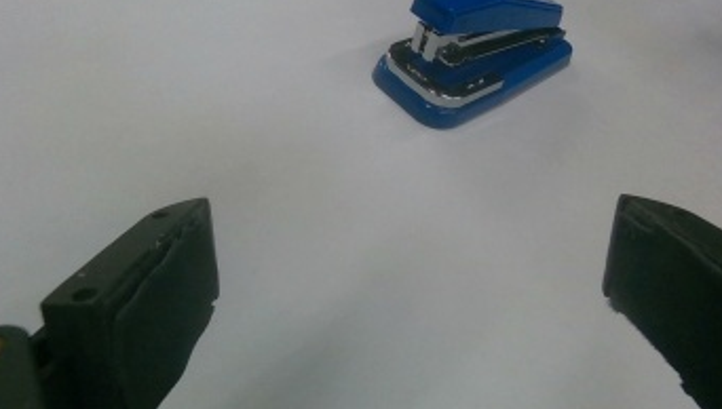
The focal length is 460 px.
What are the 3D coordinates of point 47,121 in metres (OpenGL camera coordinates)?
(-0.135, 0.036, -0.196)

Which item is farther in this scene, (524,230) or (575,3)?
(575,3)

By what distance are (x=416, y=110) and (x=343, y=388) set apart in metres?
0.14

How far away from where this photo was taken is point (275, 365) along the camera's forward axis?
147 millimetres

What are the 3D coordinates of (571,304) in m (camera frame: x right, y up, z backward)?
(0.082, -0.039, -0.178)

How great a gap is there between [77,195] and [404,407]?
0.14 metres

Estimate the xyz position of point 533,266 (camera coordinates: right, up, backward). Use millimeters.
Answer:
(70, -25, -187)

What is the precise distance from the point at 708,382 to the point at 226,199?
0.525ft

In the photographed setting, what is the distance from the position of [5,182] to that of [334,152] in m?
0.13

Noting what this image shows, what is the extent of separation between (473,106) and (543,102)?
0.184 ft

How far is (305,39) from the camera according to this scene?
26.6 cm

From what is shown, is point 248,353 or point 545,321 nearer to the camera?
point 248,353

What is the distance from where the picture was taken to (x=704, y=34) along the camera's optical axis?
0.36 metres

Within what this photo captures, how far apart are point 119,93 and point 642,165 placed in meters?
0.27

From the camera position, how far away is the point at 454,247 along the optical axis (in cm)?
18.7

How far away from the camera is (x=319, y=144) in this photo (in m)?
0.21

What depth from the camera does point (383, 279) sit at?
0.17 m

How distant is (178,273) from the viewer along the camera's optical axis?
7.9 centimetres

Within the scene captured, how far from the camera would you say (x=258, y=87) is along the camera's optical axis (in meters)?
0.23

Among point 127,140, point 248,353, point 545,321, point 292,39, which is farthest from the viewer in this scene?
point 292,39

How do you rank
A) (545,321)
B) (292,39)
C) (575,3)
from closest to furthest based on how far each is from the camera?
(545,321) → (292,39) → (575,3)

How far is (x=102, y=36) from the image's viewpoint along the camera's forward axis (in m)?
0.24

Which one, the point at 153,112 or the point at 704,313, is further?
the point at 153,112
